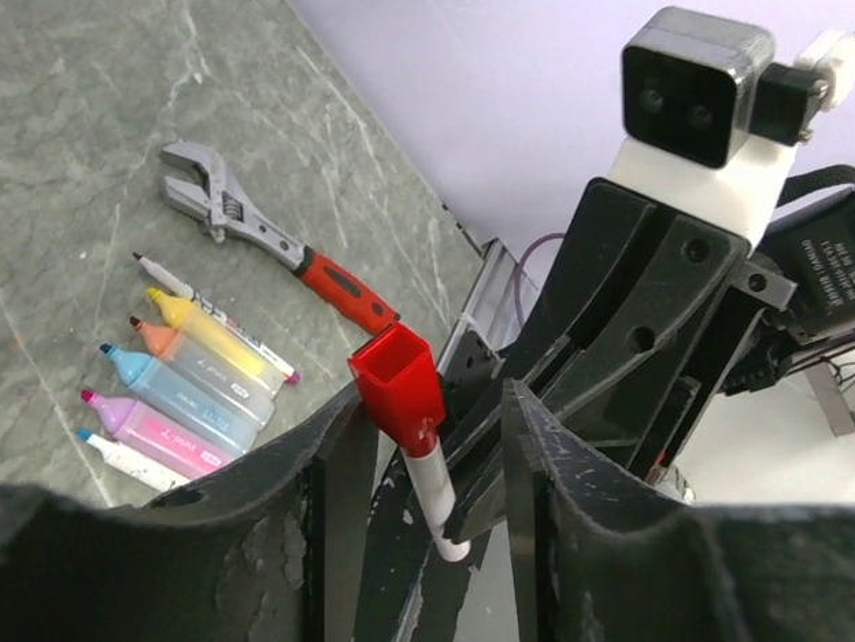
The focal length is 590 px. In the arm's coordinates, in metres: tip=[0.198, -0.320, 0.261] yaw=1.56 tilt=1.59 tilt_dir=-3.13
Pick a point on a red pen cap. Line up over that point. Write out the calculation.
Red pen cap: pixel (391, 364)
Going straight down, the gripper lands at: (53, 579)
Offset right in the picture ≈ -0.030 m, ignoring height (the point only appears right of the landing spot because of the viewpoint)
Offset up in the picture ≈ -0.015 m, ignoring height (the point only appears above the landing spot because of the viewpoint)
Picture right, in the arm's axes = (cos(yaw), sin(yaw)) = (cos(1.56), sin(1.56)) = (0.011, 1.000)
Picture up, in the arm's axes = (-sin(yaw), cos(yaw)) = (-1.000, 0.011)
Move = offset right × picture right + offset up × picture up = -0.030 × (0.011, 1.000) + (-0.015) × (-1.000, 0.011) = (0.015, -0.030) m
Target = tip + move = (0.198, -0.320) + (0.015, -0.030) = (0.213, -0.350) m
Length of the move = √(0.015² + (-0.030)²) = 0.034 m
Lined up before the move (within 0.02 m)? 0.034 ≥ 0.02, so no
